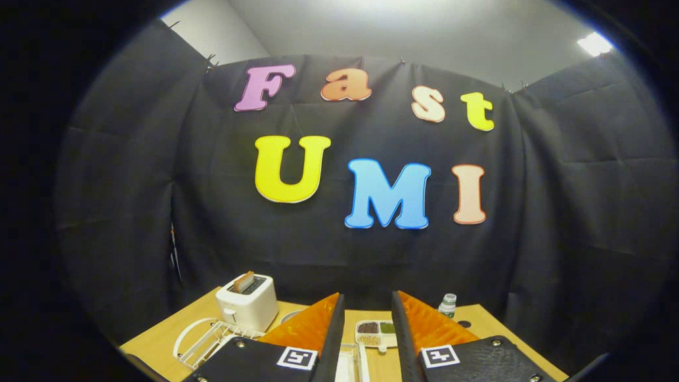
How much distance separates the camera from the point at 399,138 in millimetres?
902

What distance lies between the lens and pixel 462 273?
31.87 inches

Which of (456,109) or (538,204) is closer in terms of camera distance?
(538,204)

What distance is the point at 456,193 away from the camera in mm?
867

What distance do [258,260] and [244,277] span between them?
263 mm

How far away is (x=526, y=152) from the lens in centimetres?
81.2

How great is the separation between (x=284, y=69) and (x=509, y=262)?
1.66 m

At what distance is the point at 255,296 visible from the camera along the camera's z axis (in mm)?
490

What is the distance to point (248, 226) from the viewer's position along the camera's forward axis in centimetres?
83.6

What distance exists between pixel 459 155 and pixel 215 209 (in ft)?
3.75

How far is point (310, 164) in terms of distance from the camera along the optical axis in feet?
2.92

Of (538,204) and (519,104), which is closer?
(538,204)

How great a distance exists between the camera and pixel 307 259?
0.83m

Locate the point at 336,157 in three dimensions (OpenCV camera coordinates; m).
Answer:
(-0.015, -0.163, 0.895)

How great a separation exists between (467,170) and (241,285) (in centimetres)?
104.5

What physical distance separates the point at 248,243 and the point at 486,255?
43.05 inches

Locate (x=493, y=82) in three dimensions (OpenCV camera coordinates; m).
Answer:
(0.944, -0.862, 0.956)

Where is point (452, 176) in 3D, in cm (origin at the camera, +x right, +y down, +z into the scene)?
(50.6, -8.3, 87.6)

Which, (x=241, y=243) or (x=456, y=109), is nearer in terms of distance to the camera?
(x=241, y=243)

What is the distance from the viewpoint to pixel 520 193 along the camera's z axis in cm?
80.2

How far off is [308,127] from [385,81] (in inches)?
18.77
